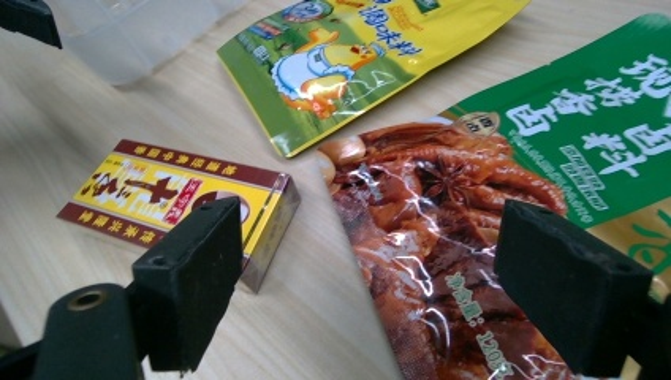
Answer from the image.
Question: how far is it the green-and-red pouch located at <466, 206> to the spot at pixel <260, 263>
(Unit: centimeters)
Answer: 10.4 centimeters.

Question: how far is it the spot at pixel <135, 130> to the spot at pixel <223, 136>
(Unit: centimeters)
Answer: 7.5 centimeters.

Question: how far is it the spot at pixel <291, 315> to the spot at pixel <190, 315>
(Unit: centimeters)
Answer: 10.2 centimeters.

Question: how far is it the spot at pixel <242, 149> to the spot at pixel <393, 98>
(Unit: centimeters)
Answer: 10.6 centimeters.

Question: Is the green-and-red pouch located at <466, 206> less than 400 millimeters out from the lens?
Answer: Yes.

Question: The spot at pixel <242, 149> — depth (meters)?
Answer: 0.227 meters.

